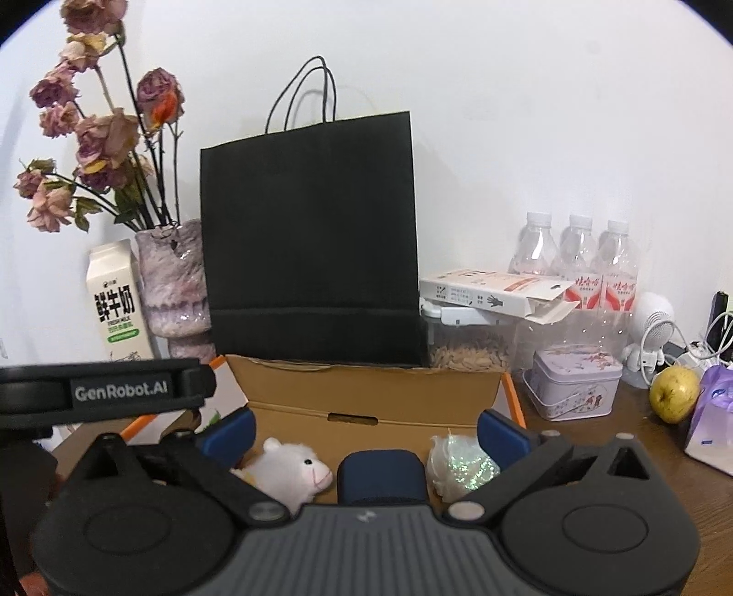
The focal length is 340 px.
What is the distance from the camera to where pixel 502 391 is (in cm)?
30.4

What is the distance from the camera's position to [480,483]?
0.22 meters

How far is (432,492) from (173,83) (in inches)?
18.13

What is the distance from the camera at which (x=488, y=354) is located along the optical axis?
1.206ft

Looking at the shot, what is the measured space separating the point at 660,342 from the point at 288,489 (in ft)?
1.63

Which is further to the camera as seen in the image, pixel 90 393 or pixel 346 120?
pixel 346 120

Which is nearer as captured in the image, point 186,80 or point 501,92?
point 501,92

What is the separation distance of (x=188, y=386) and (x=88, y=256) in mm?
701

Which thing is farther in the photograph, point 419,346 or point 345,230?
point 419,346

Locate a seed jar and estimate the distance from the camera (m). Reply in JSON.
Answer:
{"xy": [472, 339], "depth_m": 0.364}

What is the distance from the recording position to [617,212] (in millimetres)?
363

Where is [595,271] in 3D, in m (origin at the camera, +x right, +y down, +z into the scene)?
(0.299, -0.079, 0.372)

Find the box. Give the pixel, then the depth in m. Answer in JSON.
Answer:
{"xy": [367, 385], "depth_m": 0.358}

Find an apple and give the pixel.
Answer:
(674, 394)

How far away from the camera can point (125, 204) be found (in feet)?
1.15

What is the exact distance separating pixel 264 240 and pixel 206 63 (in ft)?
1.18

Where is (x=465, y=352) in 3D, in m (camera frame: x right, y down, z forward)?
(0.109, 0.023, 0.371)

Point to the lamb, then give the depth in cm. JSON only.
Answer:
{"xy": [293, 472], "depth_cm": 24.0}

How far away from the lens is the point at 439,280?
36.3 centimetres

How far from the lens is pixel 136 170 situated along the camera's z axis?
31.7 cm

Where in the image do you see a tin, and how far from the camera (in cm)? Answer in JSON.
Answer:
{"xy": [573, 385], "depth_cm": 32.2}

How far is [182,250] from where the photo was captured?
36.8cm
